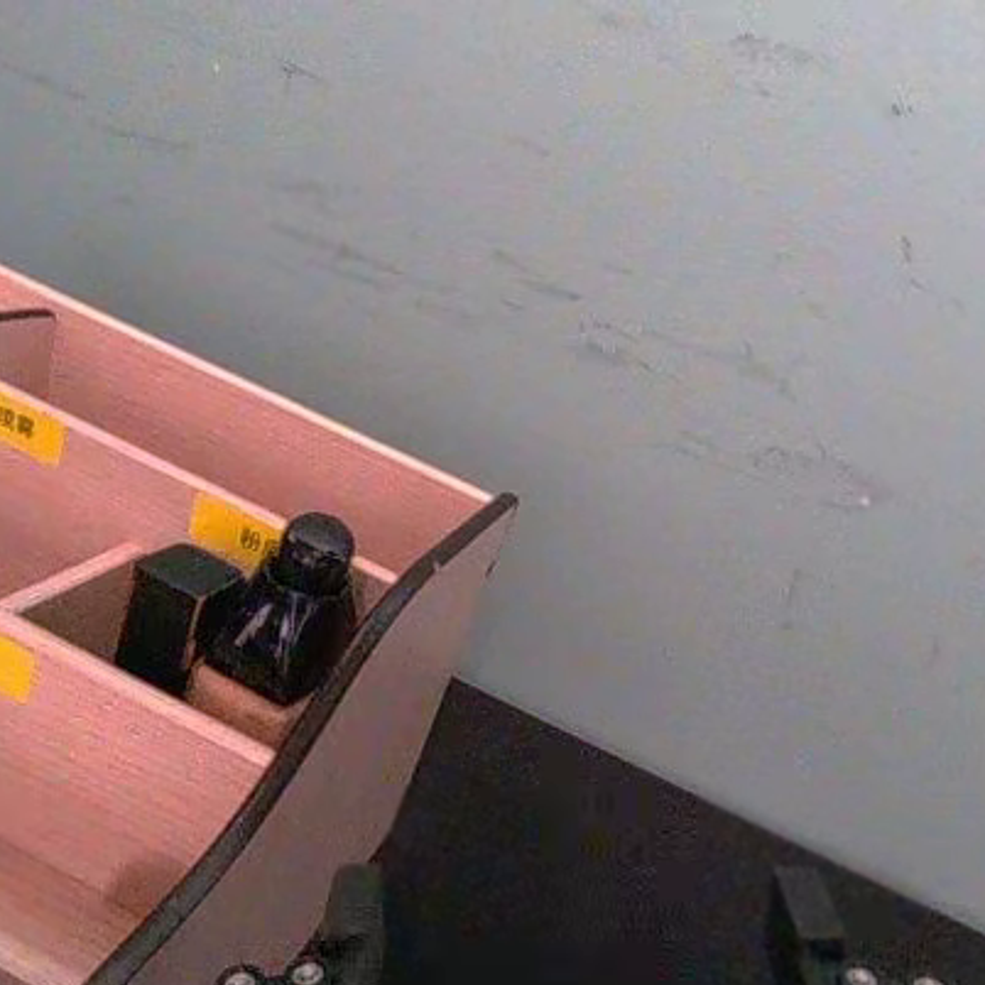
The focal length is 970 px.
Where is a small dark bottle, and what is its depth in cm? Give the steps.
Position in the image: (285, 630)
Opposite edges: (250, 686), (349, 531)
Apparent span = sqrt((349 - 250)^2 + (686 - 531)^2) = 184 px
True span ≈ 4.2 cm
Distance from the camera = focal length * true span / apparent span = 970 * 4.2 / 184 = 22.1 cm
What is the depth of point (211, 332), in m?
0.441
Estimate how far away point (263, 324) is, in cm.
43.2
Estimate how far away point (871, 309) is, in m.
0.361
